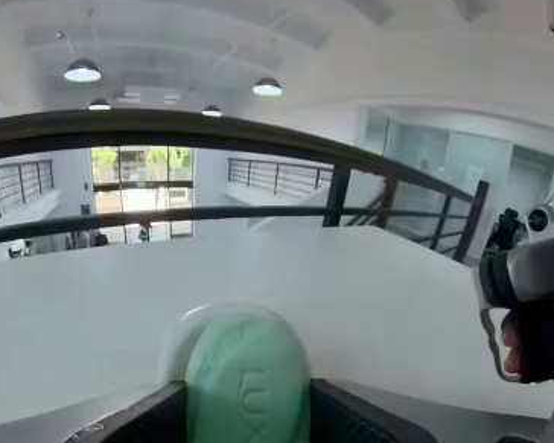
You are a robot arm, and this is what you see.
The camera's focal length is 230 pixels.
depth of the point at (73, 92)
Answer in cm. Around 474.2 centimeters
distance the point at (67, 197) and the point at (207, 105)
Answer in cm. Around 517.7 centimeters
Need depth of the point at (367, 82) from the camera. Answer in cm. Around 412.2 centimeters
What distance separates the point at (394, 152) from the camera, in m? Around 5.796 meters
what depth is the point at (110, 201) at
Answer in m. Around 6.430 meters
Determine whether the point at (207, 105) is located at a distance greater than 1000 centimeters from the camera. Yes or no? No
